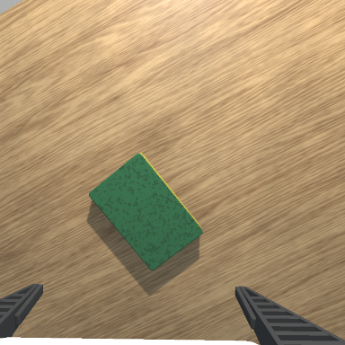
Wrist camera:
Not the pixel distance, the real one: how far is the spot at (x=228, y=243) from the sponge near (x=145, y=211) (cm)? 10.3
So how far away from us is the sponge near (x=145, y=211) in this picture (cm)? 28.8
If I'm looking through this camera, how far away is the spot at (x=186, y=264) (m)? 0.322
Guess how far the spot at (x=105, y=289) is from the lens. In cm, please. 32.3
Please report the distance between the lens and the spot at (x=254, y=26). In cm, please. 29.4
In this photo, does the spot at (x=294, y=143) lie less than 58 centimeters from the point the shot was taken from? Yes.
